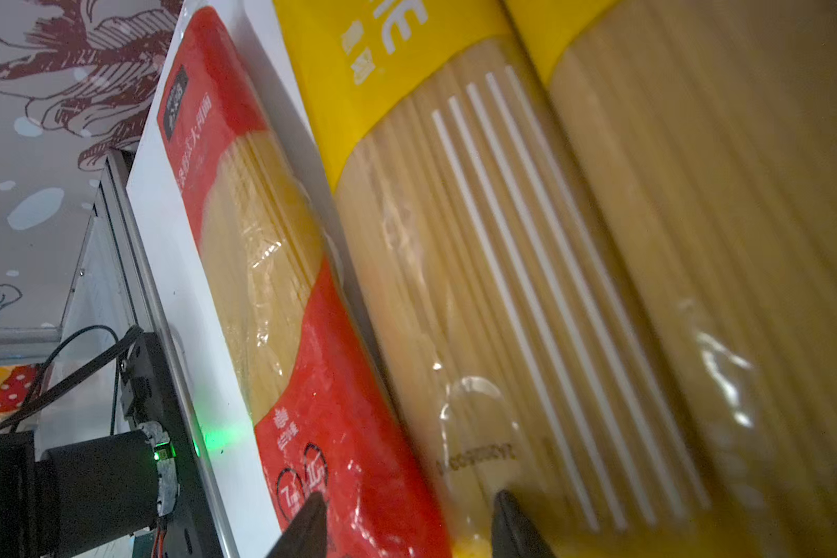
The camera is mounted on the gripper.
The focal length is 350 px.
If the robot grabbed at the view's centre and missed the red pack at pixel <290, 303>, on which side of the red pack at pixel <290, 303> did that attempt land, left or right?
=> right
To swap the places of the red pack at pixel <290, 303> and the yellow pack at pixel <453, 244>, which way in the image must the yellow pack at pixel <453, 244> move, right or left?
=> left
